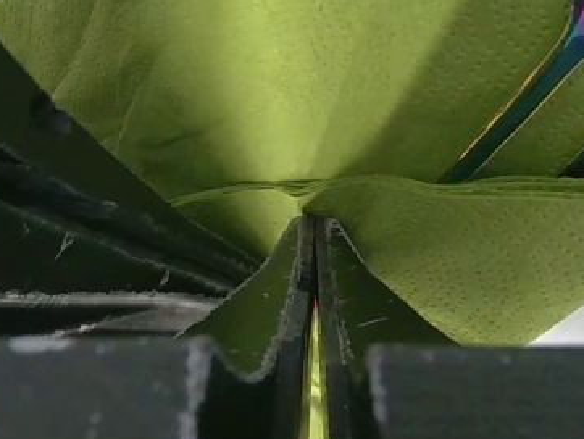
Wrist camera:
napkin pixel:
(346, 57)
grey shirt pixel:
Grey shirt not found
